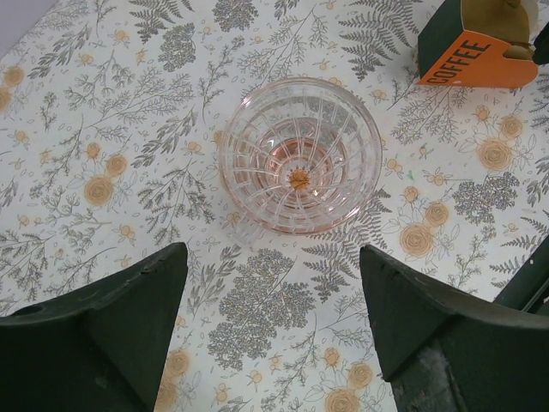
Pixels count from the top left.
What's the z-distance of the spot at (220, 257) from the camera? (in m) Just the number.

0.419

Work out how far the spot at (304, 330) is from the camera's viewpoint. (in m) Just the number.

0.403

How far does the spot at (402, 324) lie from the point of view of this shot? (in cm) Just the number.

9.9

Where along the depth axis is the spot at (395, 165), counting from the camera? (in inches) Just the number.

16.5

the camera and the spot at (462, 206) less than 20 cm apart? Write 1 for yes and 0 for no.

0

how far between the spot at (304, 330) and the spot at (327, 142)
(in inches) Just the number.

9.7

